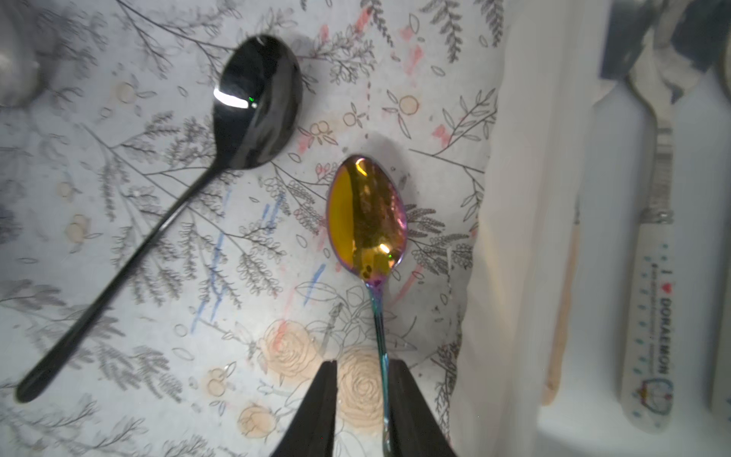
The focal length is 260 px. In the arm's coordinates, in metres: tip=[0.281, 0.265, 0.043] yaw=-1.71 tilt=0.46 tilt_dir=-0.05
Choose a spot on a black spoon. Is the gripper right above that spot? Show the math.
Black spoon: at (257, 94)
Where the gripper would land: (366, 340)
Gap right in the image ≈ -0.043 m
Gap up in the image ≈ 0.098 m
Image right, in the arm's axes = (cos(yaw), sin(yaw)) = (cos(-1.71), sin(-1.71)) = (-0.139, -0.990)
Image up, in the arm's axes = (-sin(yaw), cos(yaw)) = (0.990, -0.139)
Move = gap right * image right + gap up * image up = -0.043 * (-0.139, -0.990) + 0.098 * (0.990, -0.139) = (0.103, 0.029) m
Target = tip + move = (0.281, 0.265) + (0.103, 0.029) = (0.384, 0.294) m
Distance to move = sqrt(0.103^2 + 0.029^2) = 0.107 m
Lined up (within 0.02 m)? 0.107 >= 0.02, so no
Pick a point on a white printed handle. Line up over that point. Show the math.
White printed handle: at (645, 397)
Where the gripper would land: (366, 340)
Gap right in the image ≈ 0.117 m
Gap up in the image ≈ -0.014 m
Image right, in the arm's axes = (cos(yaw), sin(yaw)) = (cos(-1.71), sin(-1.71)) = (-0.139, -0.990)
Image up, in the arm's axes = (-sin(yaw), cos(yaw)) = (0.990, -0.139)
Move = gap right * image right + gap up * image up = 0.117 * (-0.139, -0.990) + (-0.014) * (0.990, -0.139) = (-0.030, -0.114) m
Target = tip + move = (0.281, 0.265) + (-0.030, -0.114) = (0.251, 0.151) m
Distance to move = sqrt((-0.030)^2 + (-0.114)^2) = 0.118 m
Lined up to begin with (within 0.02 m)? 0.118 >= 0.02, so no
